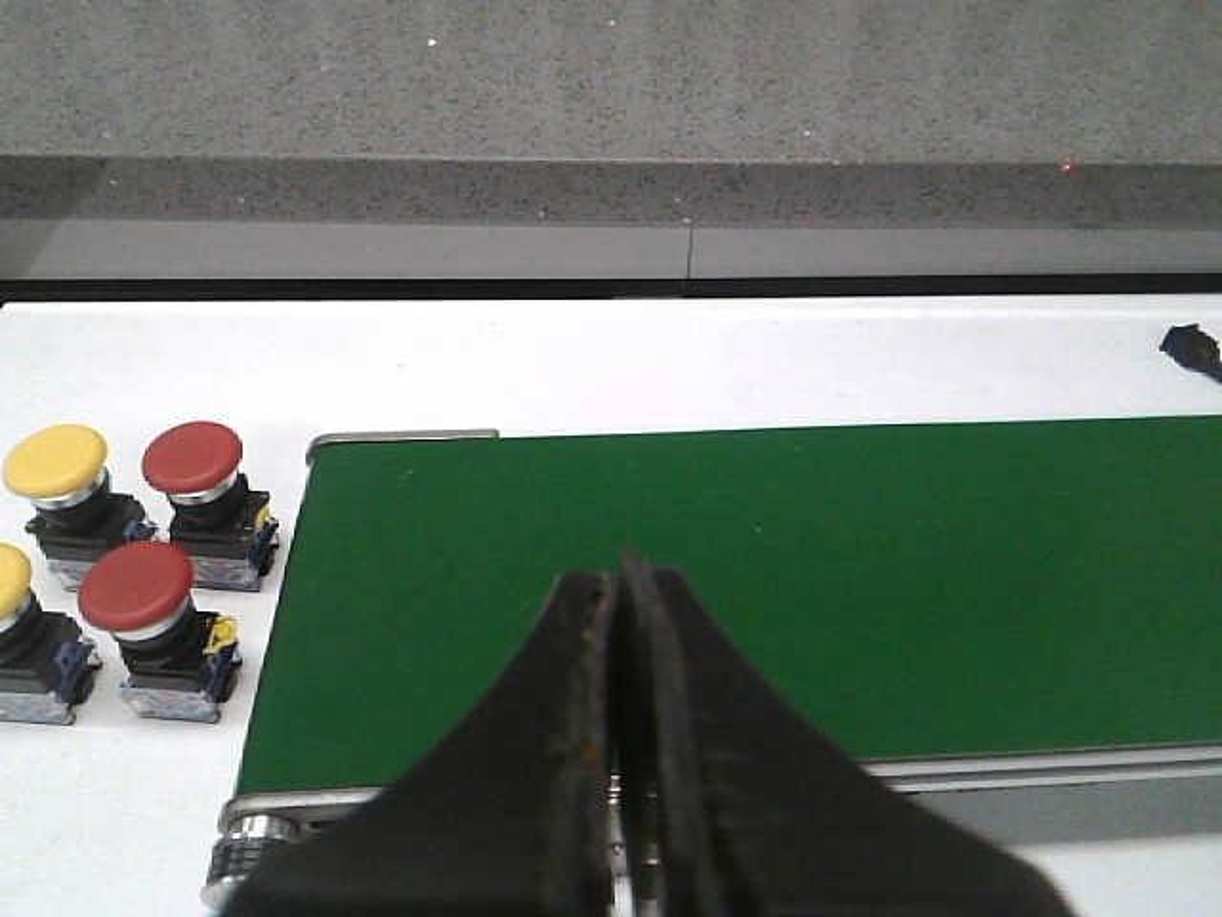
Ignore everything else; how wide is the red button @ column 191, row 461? 1.5 inches.
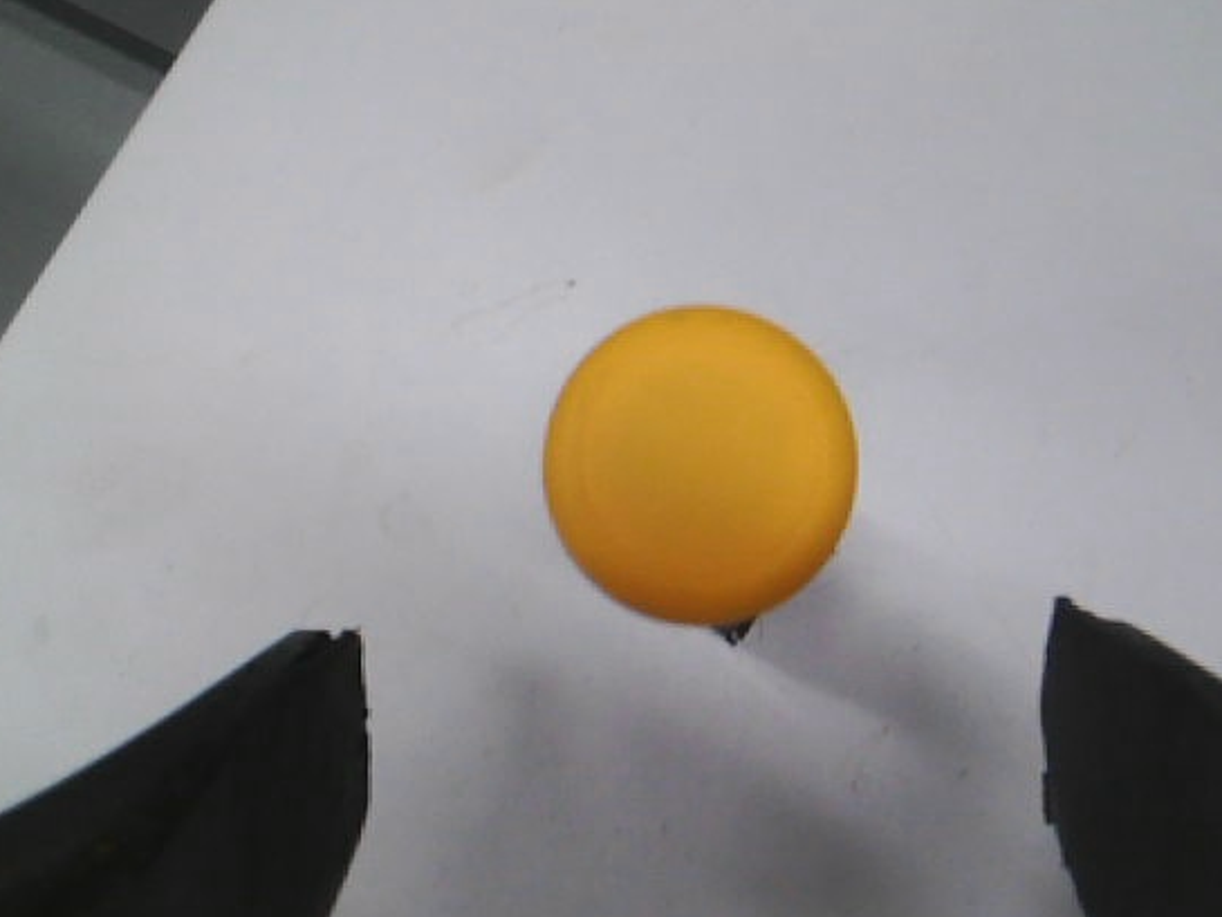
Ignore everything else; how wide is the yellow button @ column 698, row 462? 1.5 inches.
